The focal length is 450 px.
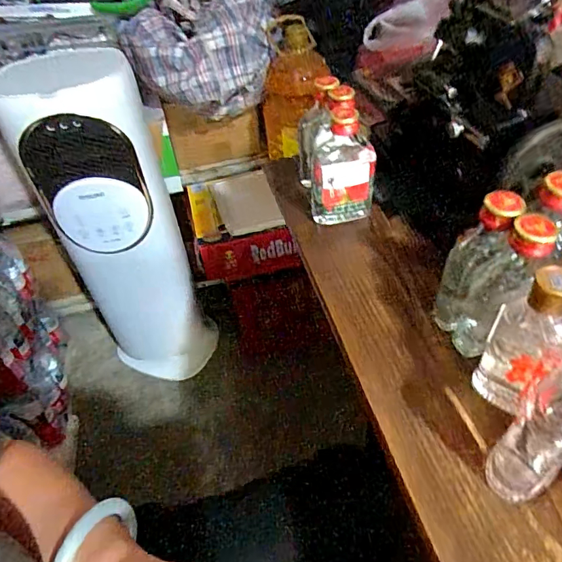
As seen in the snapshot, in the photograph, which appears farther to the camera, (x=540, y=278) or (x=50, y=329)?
(x=50, y=329)

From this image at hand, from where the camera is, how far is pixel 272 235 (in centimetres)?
101.1

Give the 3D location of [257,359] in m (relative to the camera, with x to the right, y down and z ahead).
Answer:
(-0.067, 0.220, 1.271)

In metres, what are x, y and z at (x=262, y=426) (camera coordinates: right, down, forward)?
(-0.049, 0.396, 1.248)

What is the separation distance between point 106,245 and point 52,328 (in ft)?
1.697

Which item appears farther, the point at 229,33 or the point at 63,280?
the point at 63,280

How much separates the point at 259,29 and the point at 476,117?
73.2 centimetres

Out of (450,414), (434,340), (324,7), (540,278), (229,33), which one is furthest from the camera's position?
(324,7)

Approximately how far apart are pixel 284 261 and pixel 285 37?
49.0cm

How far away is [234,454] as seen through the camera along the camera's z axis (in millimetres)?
1235

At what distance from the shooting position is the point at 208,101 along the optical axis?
3.040ft

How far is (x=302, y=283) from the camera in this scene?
1.176m

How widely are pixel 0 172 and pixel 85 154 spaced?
39.2 centimetres

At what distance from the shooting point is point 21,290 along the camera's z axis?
3.643ft

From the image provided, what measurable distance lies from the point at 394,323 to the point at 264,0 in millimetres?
795

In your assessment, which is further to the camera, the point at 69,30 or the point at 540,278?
the point at 69,30

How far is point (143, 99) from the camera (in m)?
0.999

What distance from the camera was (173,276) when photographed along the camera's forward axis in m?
1.104

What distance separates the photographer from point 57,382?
118.4cm

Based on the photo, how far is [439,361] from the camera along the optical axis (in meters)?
0.396

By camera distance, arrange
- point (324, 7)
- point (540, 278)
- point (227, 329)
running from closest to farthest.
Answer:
1. point (540, 278)
2. point (324, 7)
3. point (227, 329)

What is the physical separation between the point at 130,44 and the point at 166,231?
41.0cm

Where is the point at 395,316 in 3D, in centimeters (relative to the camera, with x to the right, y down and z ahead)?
(11.1, 3.4, 44.7)
